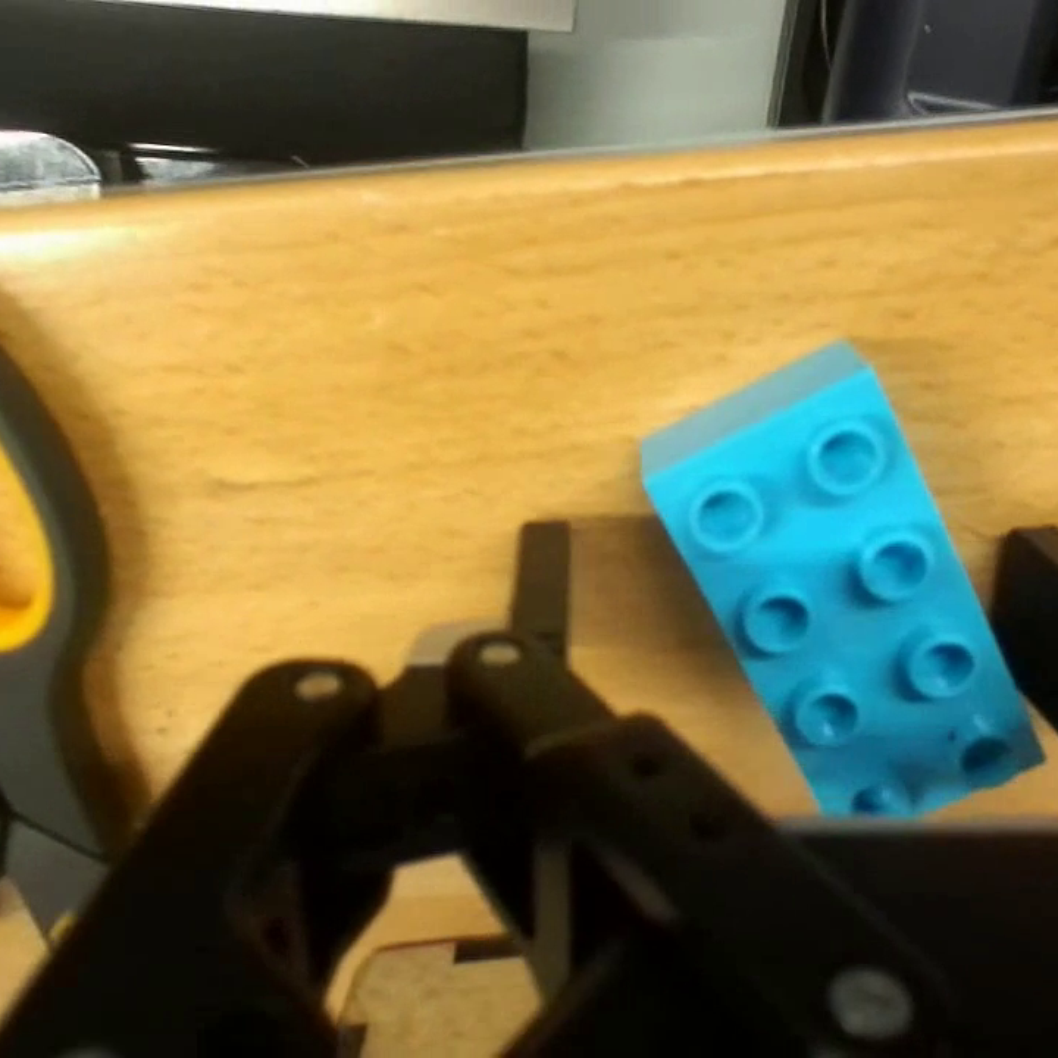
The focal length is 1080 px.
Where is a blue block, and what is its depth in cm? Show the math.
Location: (781, 479)
Opposite edges: (739, 390), (946, 803)
Size in the image = √((946 − 739)² + (803 − 390)²) = 462 px
Actual size ≈ 6.7 cm
Depth = focal length × actual size / size in the image = 1080 × 6.7 / 462 = 15.7 cm
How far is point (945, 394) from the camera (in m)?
0.159
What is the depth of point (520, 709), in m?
0.109
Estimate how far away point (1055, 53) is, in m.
0.262
